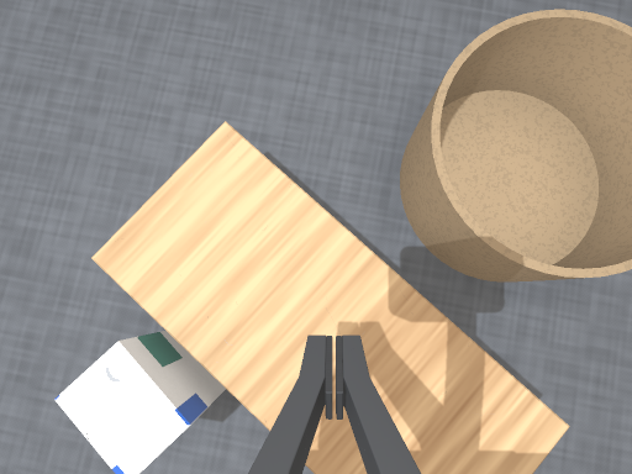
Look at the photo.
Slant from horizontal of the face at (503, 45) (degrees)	90 deg
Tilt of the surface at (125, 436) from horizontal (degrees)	0 deg
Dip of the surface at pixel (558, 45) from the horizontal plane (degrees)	90 deg
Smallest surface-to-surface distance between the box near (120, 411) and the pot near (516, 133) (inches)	5.9 inches
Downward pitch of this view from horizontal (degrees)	82 deg
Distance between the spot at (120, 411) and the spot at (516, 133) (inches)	11.1 inches
